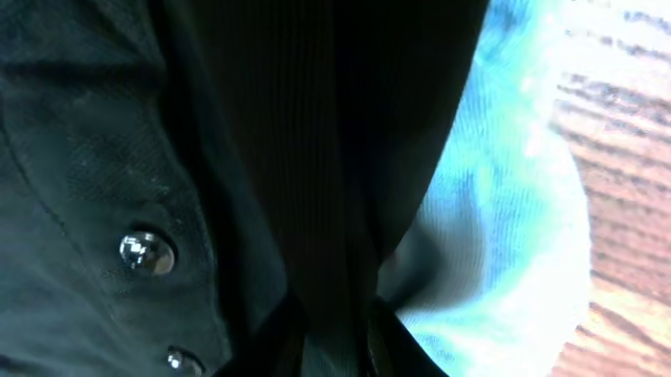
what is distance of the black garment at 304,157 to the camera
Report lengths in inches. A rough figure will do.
2 in.
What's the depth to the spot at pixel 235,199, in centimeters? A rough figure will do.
7 cm.
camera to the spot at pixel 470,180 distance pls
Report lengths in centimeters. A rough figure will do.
7 cm.
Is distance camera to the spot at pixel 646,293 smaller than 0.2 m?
Yes.
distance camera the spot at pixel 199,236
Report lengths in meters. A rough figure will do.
0.07 m.
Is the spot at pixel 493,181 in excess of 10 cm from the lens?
No.
